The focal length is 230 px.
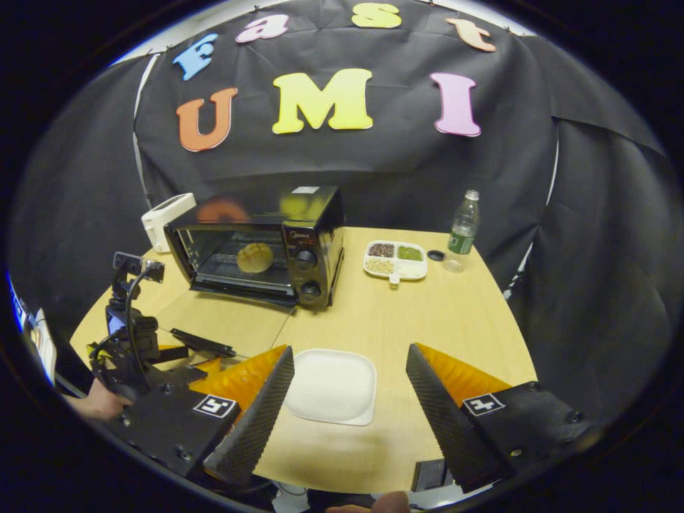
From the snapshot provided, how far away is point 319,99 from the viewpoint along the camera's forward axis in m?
0.611

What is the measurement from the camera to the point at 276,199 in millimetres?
452

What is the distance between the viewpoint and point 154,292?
46.6 centimetres

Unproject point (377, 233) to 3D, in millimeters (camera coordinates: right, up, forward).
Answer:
(110, 82, 707)

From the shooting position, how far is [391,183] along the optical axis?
745 mm

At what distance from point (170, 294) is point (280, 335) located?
348 mm

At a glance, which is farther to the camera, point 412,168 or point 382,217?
point 382,217

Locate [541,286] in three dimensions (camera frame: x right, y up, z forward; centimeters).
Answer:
(82.1, -13.6, 66.3)

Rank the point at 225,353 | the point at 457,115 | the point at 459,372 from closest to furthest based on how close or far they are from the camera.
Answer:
the point at 459,372 → the point at 225,353 → the point at 457,115

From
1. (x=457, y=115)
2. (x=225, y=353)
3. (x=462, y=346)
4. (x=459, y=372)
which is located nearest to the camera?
(x=459, y=372)

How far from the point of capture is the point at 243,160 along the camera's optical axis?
742 mm

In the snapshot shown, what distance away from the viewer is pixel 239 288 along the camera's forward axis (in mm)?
457

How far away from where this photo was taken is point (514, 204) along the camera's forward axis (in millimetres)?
688

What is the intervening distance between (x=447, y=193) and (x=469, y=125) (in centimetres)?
31.5

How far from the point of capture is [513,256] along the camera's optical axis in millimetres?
810

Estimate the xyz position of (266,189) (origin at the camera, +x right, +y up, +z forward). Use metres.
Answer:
(-0.189, 0.190, 0.531)

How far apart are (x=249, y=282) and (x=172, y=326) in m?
0.229

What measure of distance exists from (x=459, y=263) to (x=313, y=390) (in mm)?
450

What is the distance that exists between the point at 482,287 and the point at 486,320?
11.4 centimetres

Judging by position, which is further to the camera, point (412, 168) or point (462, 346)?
point (412, 168)

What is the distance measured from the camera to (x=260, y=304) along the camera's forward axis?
45.8 cm

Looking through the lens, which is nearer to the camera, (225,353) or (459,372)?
(459,372)

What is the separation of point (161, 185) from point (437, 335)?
125.2 centimetres
